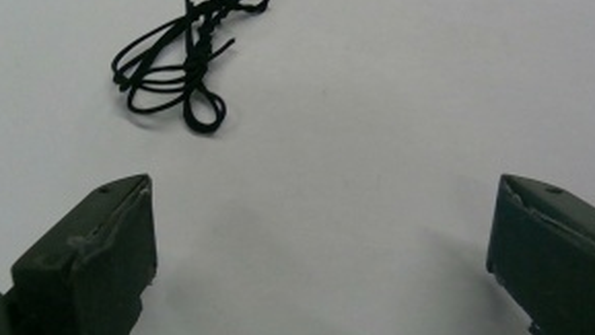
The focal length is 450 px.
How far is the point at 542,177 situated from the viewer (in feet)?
0.42

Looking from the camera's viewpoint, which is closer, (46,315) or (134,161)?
(46,315)

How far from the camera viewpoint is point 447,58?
6.10 inches

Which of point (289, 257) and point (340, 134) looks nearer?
point (289, 257)

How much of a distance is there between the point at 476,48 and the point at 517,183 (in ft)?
0.28

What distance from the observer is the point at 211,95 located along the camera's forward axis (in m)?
0.14

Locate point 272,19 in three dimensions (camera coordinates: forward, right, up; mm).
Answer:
(166, -9, 55)

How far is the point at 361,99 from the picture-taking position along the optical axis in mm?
145

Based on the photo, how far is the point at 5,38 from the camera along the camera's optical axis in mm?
161

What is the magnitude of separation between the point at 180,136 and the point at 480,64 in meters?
0.10

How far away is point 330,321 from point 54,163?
93 millimetres

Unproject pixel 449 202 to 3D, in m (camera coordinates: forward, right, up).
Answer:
(0.125, 0.042, -0.010)

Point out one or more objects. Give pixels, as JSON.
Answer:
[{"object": "black cord", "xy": [190, 52]}]

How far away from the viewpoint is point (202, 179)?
0.420ft

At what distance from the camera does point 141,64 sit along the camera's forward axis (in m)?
0.15

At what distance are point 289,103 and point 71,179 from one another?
2.74 inches

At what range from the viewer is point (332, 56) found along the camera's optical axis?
0.510 feet

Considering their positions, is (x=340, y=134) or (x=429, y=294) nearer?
(x=429, y=294)
